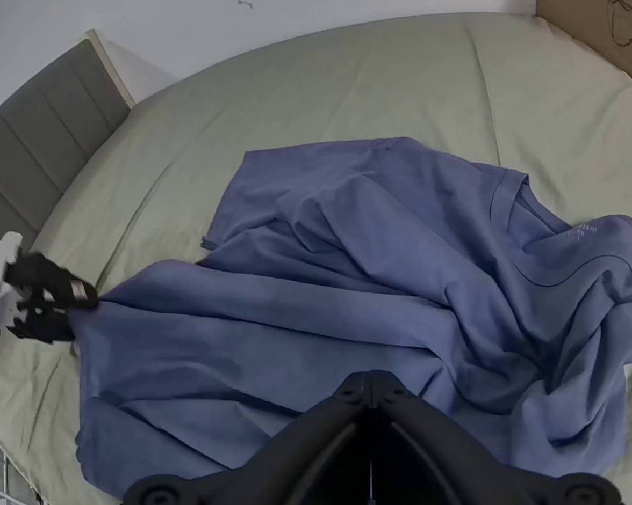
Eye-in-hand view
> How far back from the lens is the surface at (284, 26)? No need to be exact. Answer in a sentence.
In camera coordinates, the surface at (284, 26) has a depth of 31 inches.
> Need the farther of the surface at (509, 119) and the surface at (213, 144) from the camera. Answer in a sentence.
Comparing how far the surface at (509, 119) and the surface at (213, 144) are from the camera, the farther is the surface at (213, 144).
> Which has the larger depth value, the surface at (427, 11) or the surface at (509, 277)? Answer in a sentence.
In terms of distance to the camera, between the surface at (427, 11) and the surface at (509, 277) the larger belongs to the surface at (427, 11).
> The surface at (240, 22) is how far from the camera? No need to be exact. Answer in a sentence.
The camera sees the surface at (240, 22) at a depth of 31 inches.
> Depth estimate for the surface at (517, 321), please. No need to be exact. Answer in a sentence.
The z-distance from the camera to the surface at (517, 321) is 7 inches.
